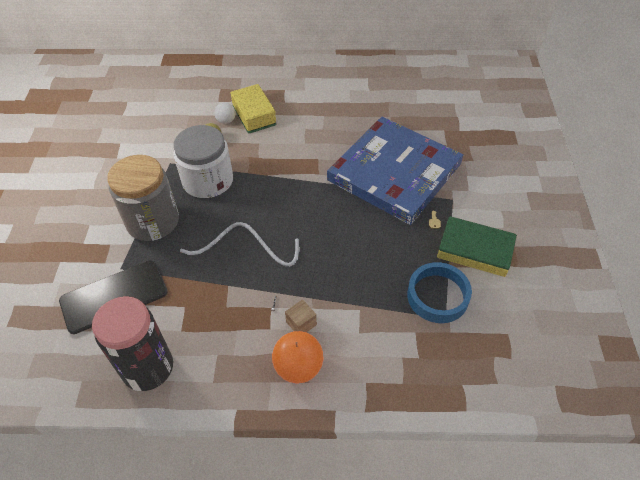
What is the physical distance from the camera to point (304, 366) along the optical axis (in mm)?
753

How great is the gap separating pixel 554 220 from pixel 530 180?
3.64 inches

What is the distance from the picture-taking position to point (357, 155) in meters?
1.022

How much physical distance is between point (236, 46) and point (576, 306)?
0.857 meters

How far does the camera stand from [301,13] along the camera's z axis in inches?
46.74

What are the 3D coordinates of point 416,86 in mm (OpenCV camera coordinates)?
(196, -311, 1176)

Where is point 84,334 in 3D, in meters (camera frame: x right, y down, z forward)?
(-0.343, 0.138, 0.845)

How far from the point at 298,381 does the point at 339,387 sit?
2.46 inches

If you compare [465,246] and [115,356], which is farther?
[465,246]

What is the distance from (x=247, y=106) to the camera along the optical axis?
1089 millimetres

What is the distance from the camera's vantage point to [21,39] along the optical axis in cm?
124.9

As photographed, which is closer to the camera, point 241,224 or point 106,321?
point 106,321

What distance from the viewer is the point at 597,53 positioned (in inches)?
99.98

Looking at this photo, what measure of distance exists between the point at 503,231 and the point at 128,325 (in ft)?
1.892

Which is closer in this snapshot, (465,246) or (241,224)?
(465,246)

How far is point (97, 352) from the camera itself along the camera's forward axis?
827 millimetres

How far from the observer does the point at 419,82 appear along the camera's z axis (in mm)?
1184
